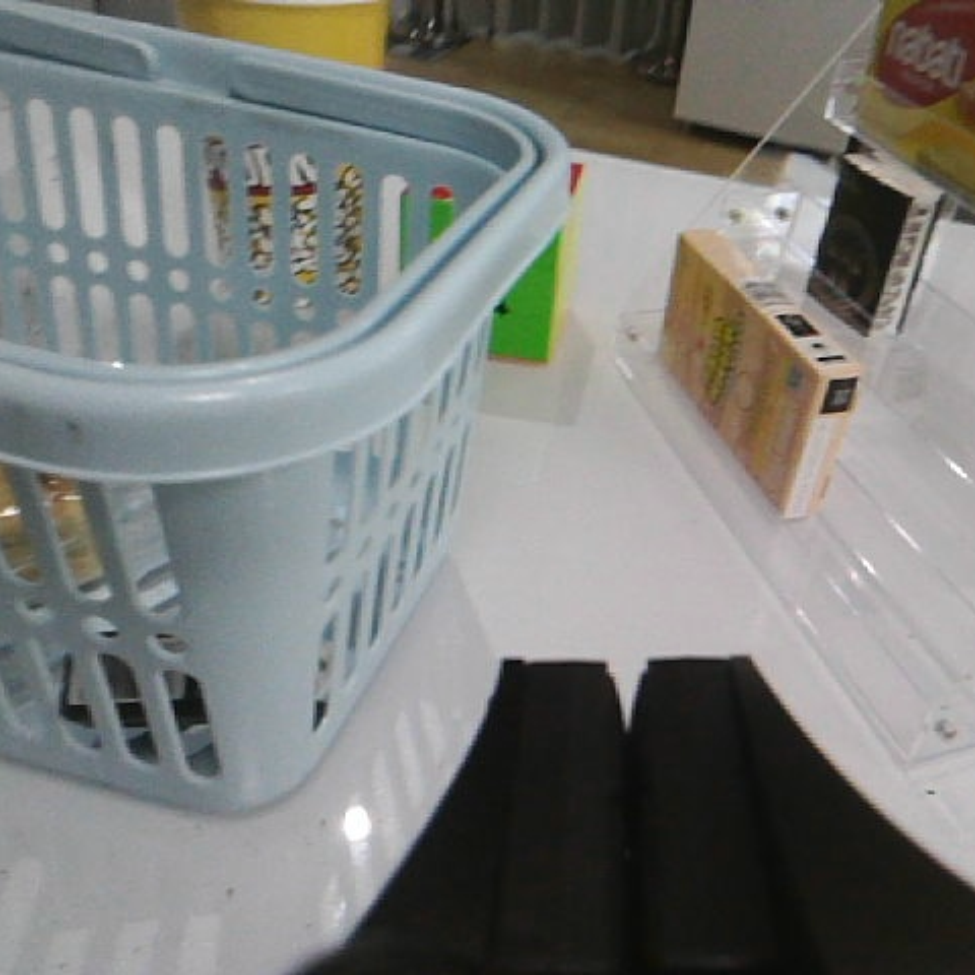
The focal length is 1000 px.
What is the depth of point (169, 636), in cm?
27.5
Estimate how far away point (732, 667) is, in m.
0.110
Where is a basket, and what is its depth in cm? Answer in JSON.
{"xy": [224, 334], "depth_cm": 43.9}
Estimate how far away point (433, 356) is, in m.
0.243
